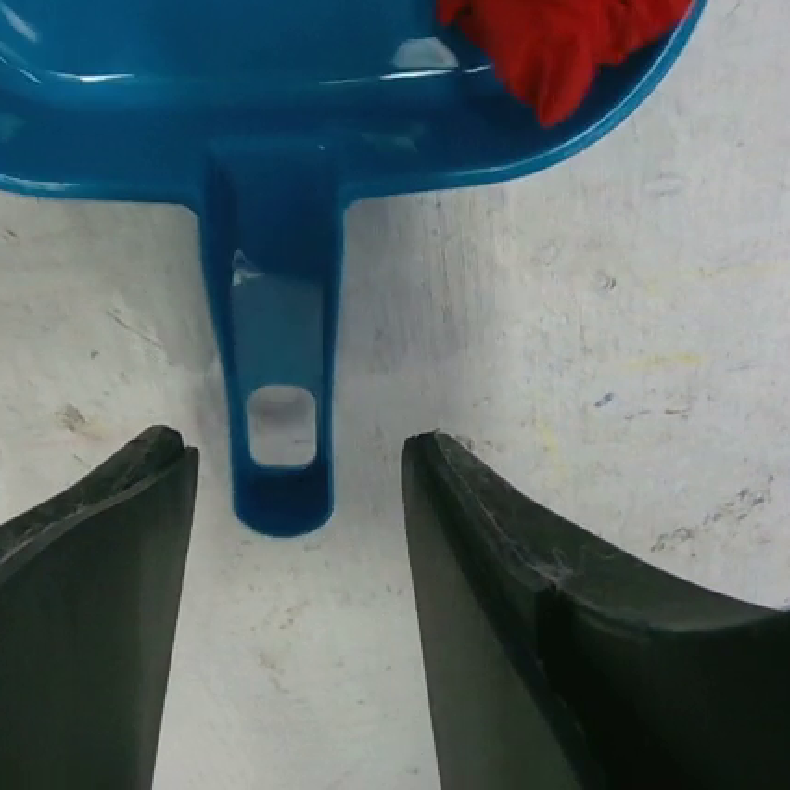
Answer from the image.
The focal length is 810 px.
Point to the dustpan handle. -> 282,327
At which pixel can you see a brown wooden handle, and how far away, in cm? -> I can't find the brown wooden handle in this picture.
